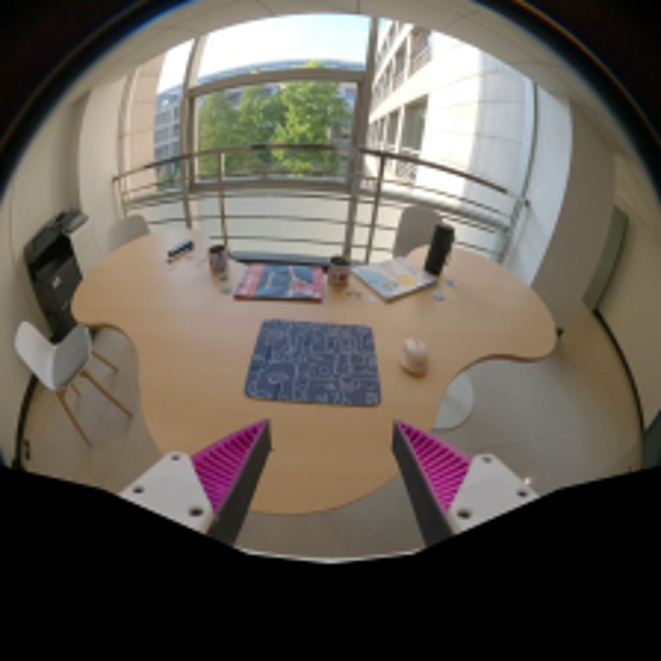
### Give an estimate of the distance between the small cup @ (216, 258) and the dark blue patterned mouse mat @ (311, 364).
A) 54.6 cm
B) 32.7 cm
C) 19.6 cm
A)

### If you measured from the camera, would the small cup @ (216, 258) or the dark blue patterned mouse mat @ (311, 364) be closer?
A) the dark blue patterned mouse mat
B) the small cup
A)

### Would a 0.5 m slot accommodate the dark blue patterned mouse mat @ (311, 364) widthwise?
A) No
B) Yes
B)

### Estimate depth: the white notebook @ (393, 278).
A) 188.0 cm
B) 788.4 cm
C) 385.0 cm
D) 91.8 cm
D)

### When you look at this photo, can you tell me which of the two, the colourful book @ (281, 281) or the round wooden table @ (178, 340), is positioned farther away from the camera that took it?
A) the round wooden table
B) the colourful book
B)

